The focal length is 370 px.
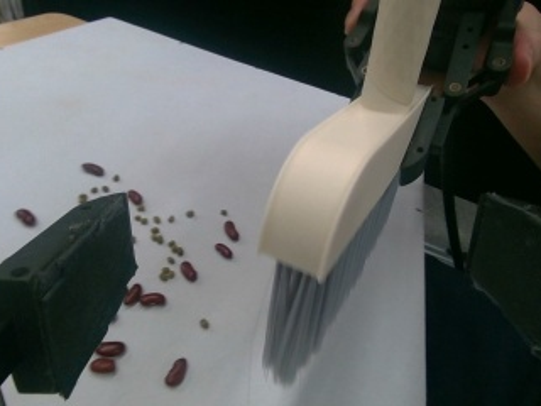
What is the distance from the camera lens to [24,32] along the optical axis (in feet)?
1.619

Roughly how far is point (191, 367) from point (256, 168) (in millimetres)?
197

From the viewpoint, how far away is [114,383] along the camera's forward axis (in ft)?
0.593

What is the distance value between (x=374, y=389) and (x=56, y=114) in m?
0.348

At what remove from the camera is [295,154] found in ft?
0.360

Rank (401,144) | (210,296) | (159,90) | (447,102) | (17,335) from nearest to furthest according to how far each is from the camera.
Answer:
(17,335) < (401,144) < (447,102) < (210,296) < (159,90)

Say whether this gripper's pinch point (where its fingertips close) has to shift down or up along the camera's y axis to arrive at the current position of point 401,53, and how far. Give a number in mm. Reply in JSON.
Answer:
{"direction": "up", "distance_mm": 55}

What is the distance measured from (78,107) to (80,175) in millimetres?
108

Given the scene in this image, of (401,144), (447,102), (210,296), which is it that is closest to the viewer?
(401,144)

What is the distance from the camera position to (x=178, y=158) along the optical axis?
1.082 feet

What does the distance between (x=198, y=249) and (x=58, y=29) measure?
0.474 meters

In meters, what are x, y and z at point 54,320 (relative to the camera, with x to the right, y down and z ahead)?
(-0.037, 0.020, 0.062)

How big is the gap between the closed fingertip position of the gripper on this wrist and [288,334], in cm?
5.2

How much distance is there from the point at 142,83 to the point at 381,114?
0.356 m

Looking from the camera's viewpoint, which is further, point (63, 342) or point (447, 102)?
point (447, 102)

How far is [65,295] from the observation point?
0.065 metres

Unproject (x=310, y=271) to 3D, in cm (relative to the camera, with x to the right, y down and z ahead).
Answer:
(1.1, 1.9, 10.3)

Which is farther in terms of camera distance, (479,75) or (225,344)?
(225,344)

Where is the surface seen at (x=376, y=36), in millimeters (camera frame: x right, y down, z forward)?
(39, -61, 135)

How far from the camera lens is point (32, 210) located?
249mm

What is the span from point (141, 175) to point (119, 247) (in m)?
0.231

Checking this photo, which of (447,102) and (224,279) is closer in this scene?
(447,102)

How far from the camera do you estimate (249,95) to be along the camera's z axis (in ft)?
1.509

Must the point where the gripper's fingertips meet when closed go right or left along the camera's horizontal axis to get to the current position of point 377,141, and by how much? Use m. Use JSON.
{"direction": "right", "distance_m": 0.028}

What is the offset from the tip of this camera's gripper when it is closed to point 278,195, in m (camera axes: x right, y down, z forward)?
(-0.005, -0.004, -0.007)

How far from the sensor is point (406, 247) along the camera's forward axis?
0.310 metres

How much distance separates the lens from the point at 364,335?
0.773 ft
